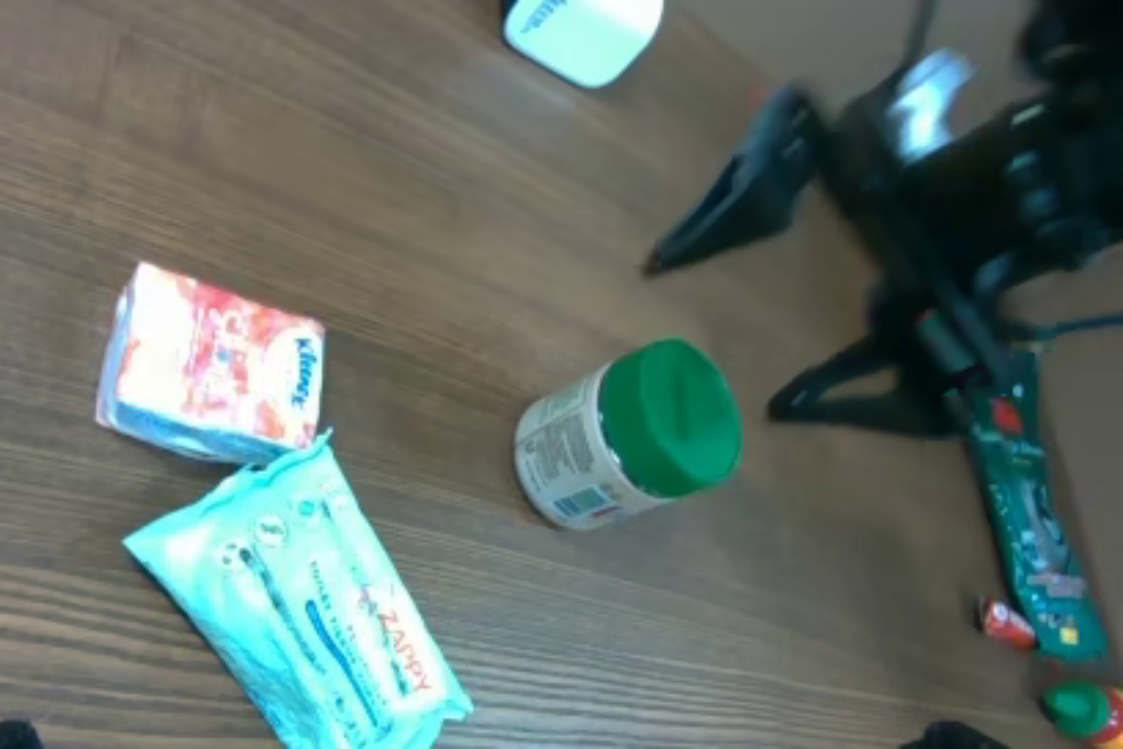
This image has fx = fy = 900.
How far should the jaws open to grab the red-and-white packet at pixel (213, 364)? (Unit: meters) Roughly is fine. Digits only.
0.07
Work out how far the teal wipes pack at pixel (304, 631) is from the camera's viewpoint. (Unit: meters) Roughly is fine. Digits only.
0.29
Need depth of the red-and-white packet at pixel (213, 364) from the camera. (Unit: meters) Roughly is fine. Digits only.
0.30
